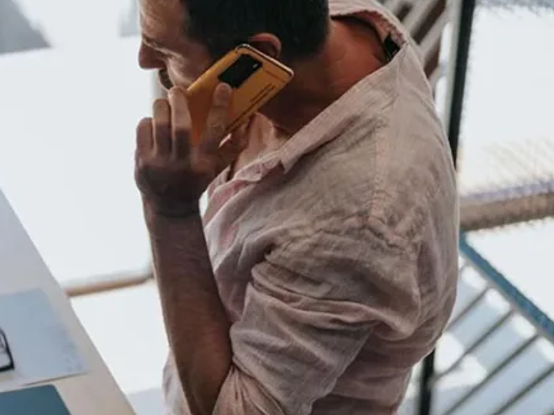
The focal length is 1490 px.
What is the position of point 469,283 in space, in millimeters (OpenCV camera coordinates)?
(436, 174, 3451)

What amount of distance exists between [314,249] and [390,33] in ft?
1.09

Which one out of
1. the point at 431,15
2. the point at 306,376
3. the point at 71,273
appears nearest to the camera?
the point at 306,376

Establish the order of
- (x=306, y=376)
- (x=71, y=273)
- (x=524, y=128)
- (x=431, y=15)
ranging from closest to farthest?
(x=306, y=376) < (x=524, y=128) < (x=431, y=15) < (x=71, y=273)

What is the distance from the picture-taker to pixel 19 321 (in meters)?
1.90

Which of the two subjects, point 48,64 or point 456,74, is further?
point 48,64

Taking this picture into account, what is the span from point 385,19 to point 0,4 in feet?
5.70

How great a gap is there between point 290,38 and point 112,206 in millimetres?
2016

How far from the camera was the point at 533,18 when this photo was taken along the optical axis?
233cm

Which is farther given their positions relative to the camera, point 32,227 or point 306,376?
point 32,227

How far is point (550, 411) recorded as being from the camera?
2.52m

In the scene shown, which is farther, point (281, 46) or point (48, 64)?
point (48, 64)

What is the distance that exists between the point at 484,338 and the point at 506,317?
0.50 feet

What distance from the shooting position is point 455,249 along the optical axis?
1.69 meters

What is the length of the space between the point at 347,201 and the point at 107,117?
6.72 feet

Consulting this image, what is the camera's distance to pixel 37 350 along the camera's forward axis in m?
1.85

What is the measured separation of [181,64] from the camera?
1648mm

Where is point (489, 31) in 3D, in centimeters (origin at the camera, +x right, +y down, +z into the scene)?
(34, -28, 243)

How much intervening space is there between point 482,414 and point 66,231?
1.09 metres

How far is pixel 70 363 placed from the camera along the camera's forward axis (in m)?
1.84

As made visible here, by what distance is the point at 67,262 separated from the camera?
3.55 meters

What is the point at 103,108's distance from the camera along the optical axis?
11.6 feet

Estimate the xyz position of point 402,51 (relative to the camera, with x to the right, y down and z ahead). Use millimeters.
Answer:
(141, -177, 1716)
